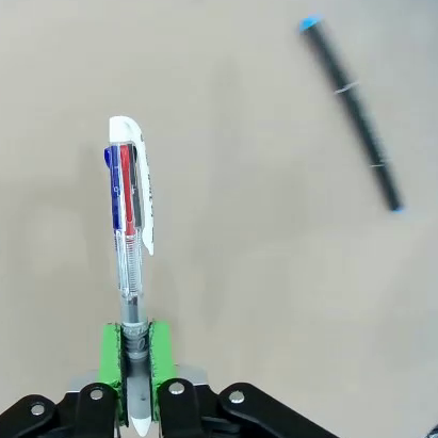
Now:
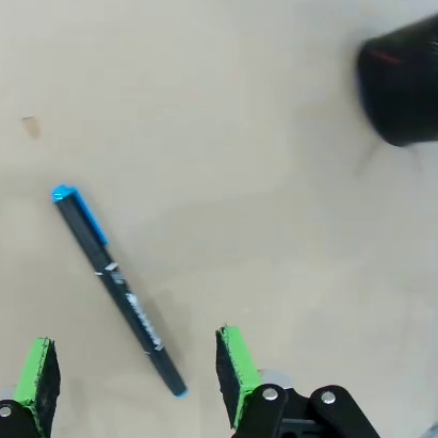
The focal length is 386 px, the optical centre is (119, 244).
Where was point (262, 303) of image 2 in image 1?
[436, 136]
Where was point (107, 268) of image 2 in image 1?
[343, 87]
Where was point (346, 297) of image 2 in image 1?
out of view
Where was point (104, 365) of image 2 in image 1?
[343, 181]
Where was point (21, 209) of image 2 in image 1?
[269, 40]
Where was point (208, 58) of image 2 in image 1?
out of view
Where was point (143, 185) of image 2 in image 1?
[350, 33]
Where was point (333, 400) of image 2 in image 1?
on the gripper
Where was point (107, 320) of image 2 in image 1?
[342, 138]
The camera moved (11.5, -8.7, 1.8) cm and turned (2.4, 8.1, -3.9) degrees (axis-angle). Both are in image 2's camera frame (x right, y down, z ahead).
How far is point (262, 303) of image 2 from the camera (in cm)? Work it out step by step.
In image 1: (436, 136)
Lens distortion: too large to triangulate
Depth ≈ 21.3 cm
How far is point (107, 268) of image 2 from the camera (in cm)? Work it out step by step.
In image 1: (343, 87)
Lens distortion: too large to triangulate
Depth ≈ 18.9 cm
